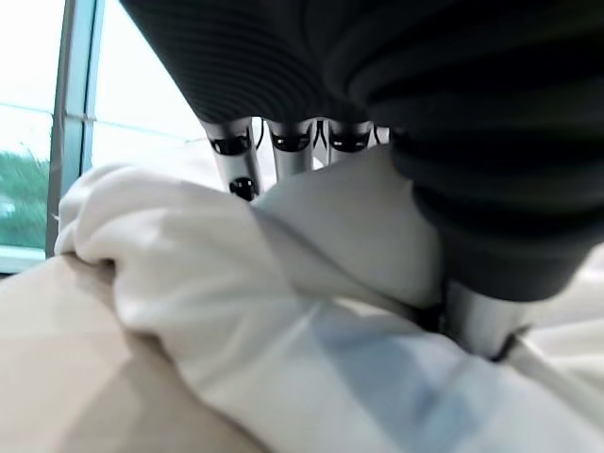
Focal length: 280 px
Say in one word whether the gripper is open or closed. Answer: Open
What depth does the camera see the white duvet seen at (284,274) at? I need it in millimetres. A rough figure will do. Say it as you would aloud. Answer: Eighty-seven millimetres
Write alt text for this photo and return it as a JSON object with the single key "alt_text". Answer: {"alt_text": "Close-up of a black ribbed robotic hand with silver fingertips over rumpled white fabric, with a window at the left"}
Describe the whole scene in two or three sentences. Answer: A robotic hand with black ribbed coverings and shiny silver finger sections reaches down into thick, rumpled white fabric. The fabric lies over a smooth beige surface at the lower left. Behind it, a bright window shows a blurry patch of greenery outside.
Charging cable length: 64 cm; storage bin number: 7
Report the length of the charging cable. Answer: The charging cable is 64 cm long.
